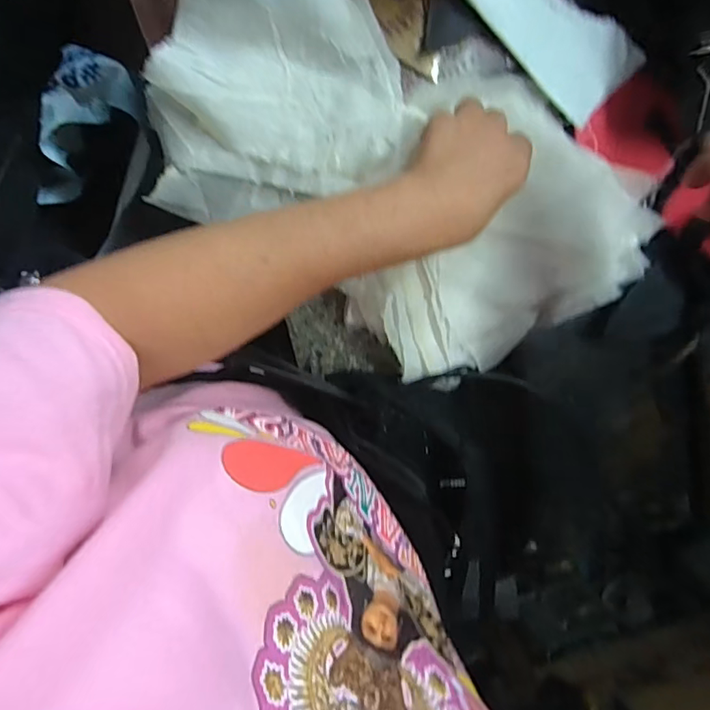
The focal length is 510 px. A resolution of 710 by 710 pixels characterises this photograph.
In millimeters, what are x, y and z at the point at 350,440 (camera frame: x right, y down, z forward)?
(-4, 58, 361)

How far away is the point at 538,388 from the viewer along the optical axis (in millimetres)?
497

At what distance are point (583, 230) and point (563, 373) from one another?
14.0 centimetres

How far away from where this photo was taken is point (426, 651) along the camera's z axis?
25.2 cm

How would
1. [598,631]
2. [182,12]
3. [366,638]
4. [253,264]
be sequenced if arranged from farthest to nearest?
[598,631], [182,12], [253,264], [366,638]

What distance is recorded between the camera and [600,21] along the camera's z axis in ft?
1.310

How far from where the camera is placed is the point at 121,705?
0.140 meters

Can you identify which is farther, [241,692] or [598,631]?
[598,631]

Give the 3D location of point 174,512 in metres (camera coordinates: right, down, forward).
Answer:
(-0.068, 0.058, 0.192)

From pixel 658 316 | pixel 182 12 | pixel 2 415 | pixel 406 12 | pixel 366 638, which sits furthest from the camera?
pixel 658 316

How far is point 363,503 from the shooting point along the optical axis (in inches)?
12.56

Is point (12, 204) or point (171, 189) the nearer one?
point (171, 189)

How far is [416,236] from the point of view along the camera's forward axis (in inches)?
11.87

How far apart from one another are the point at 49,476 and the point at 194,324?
0.106 m

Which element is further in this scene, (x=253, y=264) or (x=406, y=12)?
(x=406, y=12)

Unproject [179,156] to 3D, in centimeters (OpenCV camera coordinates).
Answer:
(-13.0, -14.8, 35.9)

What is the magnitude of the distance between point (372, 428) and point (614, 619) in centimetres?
87.3

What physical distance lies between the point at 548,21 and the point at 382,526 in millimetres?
399

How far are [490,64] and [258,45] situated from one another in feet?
0.597

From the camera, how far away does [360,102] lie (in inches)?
14.47

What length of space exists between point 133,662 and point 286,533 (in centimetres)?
9.3

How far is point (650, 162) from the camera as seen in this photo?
17.09 inches

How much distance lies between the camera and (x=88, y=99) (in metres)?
0.485
